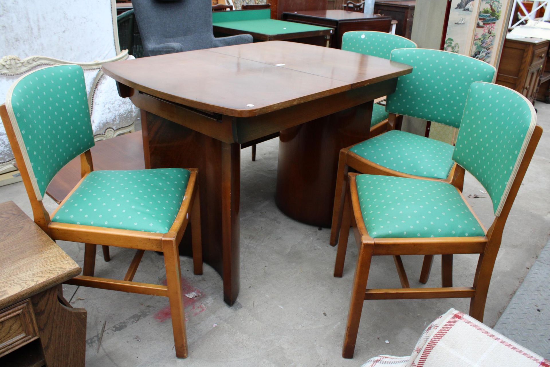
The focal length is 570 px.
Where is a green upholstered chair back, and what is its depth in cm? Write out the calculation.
Pixel: (49, 120)
Endpoints: (41, 199), (54, 66)
Span in pixels = sqrt((54 - 41)^2 + (199 - 66)^2) = 134 px
Real span ≈ 38.5 cm
Depth = focal length * real span / span in pixels = 570 * 38.5 / 134 = 163.8 cm
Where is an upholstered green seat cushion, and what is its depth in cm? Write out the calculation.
Pixel: (127, 199)
Endpoints: (57, 211), (185, 192)
Span in pixels = sqrt((185 - 57)^2 + (211 - 192)^2) = 129 px
Real span ≈ 38.3 cm
Depth = focal length * real span / span in pixels = 570 * 38.3 / 129 = 169.2 cm
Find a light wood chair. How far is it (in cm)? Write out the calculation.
Pixel: (442, 206)
Endpoints: (343, 355), (530, 104)
Span in pixels = sqrt((530 - 343)^2 + (355 - 104)^2) = 313 px
Real span ≈ 91.3 cm
Depth = focal length * real span / span in pixels = 570 * 91.3 / 313 = 166.3 cm
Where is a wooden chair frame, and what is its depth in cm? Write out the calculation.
Pixel: (421, 247)
Endpoints: (335, 275), (507, 218)
Span in pixels = sqrt((507 - 335)^2 + (275 - 218)^2) = 181 px
Real span ≈ 53.0 cm
Depth = focal length * real span / span in pixels = 570 * 53.0 / 181 = 166.9 cm
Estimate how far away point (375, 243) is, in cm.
162.9
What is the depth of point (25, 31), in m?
2.717
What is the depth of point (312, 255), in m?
2.291
